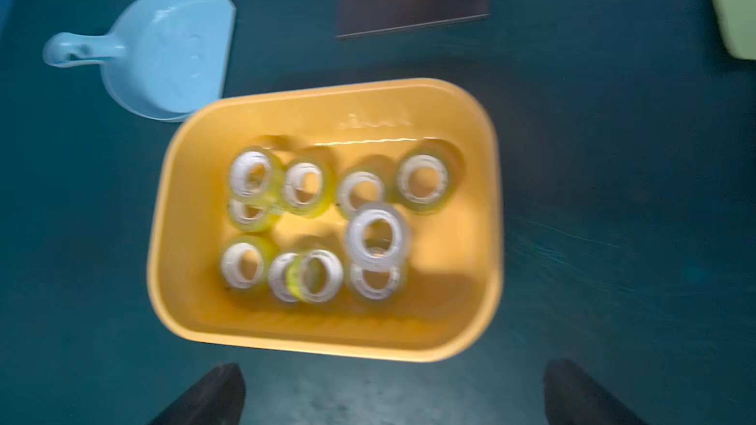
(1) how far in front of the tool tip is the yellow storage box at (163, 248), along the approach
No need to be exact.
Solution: 14 centimetres
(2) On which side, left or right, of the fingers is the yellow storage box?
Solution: Left
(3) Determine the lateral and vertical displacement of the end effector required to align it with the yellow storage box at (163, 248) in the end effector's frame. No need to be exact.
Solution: 17 centimetres to the left and 5 centimetres down
